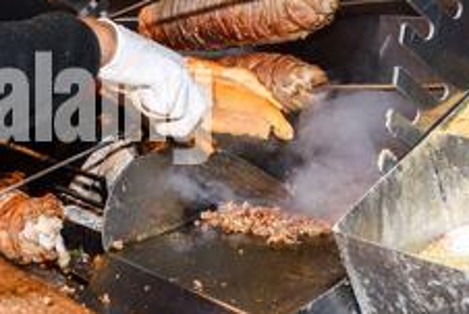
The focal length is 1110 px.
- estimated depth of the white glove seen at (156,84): 1.40 metres
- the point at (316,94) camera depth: 1.46 metres
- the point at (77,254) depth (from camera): 1.40 metres
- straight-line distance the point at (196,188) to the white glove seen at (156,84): 0.15 metres
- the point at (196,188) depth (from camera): 1.43 metres
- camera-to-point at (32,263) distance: 1.43 metres
